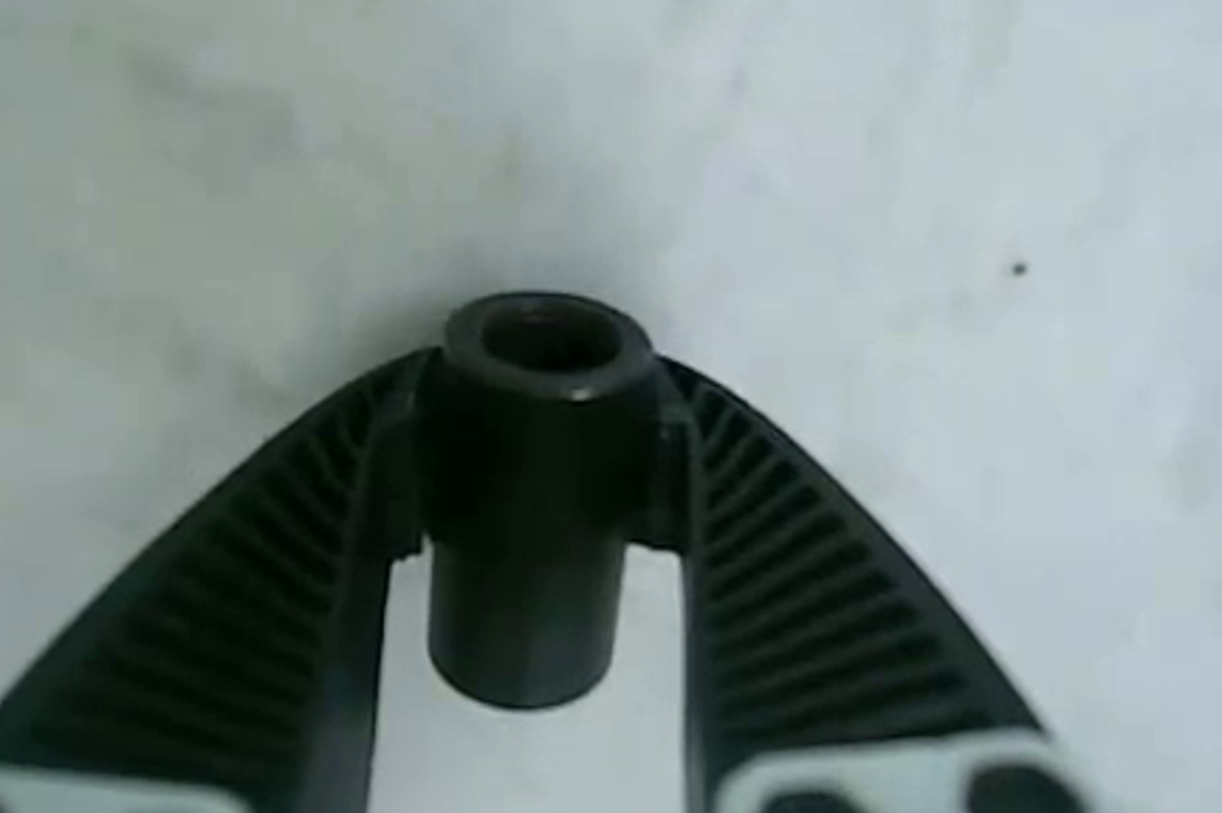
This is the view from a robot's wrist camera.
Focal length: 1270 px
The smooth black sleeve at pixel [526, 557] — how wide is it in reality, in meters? About 0.021 meters across.
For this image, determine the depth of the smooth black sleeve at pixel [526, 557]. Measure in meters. About 0.119 meters from the camera.
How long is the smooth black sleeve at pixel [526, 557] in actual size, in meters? Around 0.041 meters, longest side.
